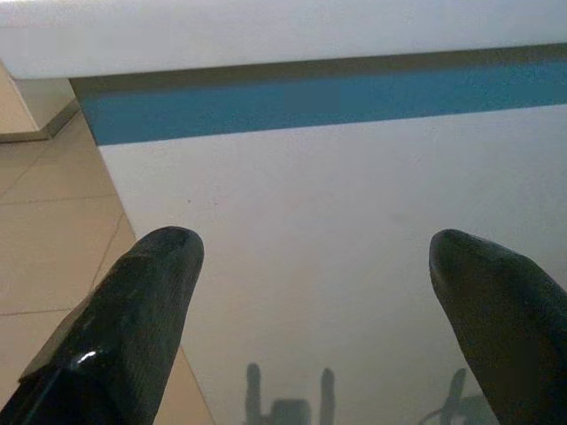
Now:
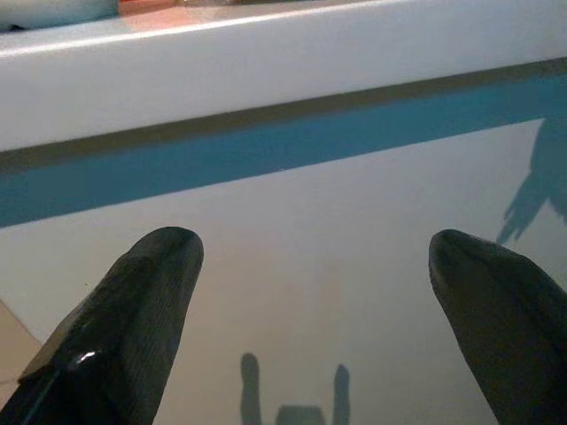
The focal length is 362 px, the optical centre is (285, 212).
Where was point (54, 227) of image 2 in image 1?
[189, 145]
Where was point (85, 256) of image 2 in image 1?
[206, 177]
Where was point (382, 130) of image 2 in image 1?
[499, 89]
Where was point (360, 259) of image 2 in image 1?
[442, 217]
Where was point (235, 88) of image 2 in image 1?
[389, 28]
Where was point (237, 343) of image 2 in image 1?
[311, 283]
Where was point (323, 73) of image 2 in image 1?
[471, 22]
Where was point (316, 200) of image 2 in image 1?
[420, 152]
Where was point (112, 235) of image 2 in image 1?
[235, 160]
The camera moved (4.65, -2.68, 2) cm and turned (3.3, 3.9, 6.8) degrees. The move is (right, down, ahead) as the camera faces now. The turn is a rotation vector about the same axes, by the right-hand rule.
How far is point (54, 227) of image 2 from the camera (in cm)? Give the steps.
In image 1: (189, 145)
Lens distortion: small
Corrected for the turn = (189, 145) rotated by (-3.3, -3.9, -6.8) degrees = (157, 179)
Shift in x = 157 - 54 = 103 px
Pixels from centre = 157 - 285 = -128 px
Depth = (focal length × move right - pixels from centre × move ahead) / shift = (362 × 4.65 - (-128) × 2) / 103 = (1683.3 - (-256)) / 103 = 1939.3 / 103 = 18.8 cm
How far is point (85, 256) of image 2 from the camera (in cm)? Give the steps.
In image 1: (206, 177)
Lens distortion: small
Corrected for the turn = (206, 177) rotated by (-3.3, -3.9, -6.8) degrees = (178, 209)
Shift in x = 178 - 85 = 93 px
Pixels from centre = 178 - 285 = -107 px
Depth = (focal length × move right - pixels from centre × move ahead) / shift = (362 × 4.65 - (-107) × 2) / 93 = (1683.3 - (-214)) / 93 = 1897.3 / 93 = 20.4 cm
